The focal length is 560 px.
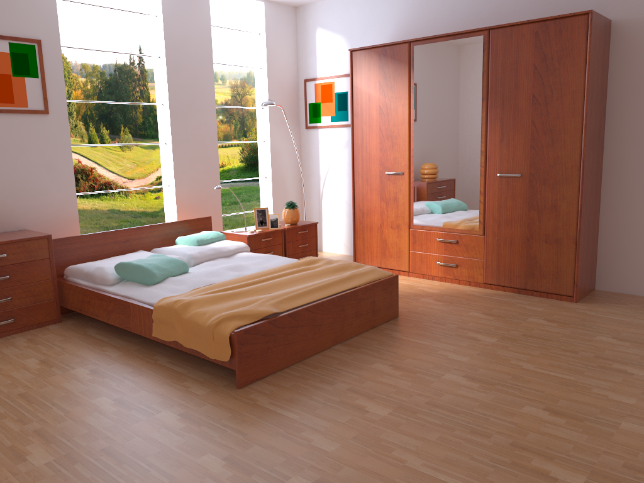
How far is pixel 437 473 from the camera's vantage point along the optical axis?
200 centimetres

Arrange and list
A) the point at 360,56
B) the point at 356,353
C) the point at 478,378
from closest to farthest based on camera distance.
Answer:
1. the point at 478,378
2. the point at 356,353
3. the point at 360,56

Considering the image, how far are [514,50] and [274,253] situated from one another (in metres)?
2.54

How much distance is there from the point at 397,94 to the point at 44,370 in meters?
3.34

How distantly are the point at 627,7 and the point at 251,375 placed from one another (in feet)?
11.8

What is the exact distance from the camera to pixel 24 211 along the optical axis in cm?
401

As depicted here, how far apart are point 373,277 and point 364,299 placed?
20 cm

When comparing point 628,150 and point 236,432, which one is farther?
point 628,150

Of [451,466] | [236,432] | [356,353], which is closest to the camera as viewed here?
[451,466]

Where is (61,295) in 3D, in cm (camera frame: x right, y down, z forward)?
(-183, 38, 392)

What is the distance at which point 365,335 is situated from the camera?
3451mm

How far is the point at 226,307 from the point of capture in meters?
3.00

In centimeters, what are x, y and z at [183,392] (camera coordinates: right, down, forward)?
(-68, 74, 272)

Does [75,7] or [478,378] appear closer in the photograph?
[478,378]

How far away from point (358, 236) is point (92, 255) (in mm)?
2305

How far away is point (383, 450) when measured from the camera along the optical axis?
216 centimetres

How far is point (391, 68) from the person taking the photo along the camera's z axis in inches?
185

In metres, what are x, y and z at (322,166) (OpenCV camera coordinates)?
(0.00, -0.80, 5.97)

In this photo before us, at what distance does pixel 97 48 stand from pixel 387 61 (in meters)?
3.61

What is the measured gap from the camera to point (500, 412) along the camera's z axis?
244 cm

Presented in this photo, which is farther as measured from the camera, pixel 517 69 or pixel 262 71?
pixel 262 71

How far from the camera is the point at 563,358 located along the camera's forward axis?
9.90 feet

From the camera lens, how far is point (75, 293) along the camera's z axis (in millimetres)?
3760
